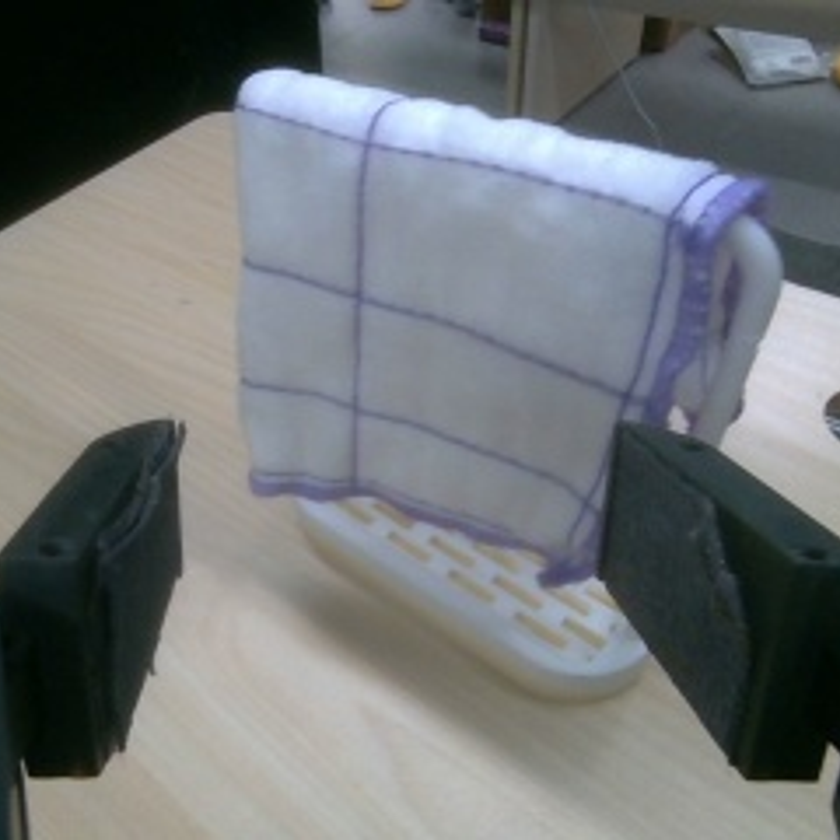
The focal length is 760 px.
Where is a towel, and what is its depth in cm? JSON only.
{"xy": [488, 285], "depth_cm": 19.4}
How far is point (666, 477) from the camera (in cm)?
8.7
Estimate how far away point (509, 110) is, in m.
1.714
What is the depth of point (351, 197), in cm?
20.7
